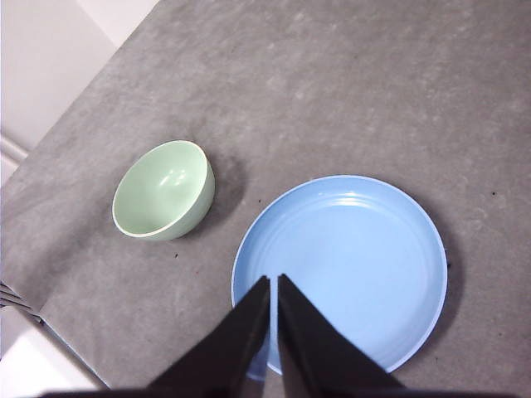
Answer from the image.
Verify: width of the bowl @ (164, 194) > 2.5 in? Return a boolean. True
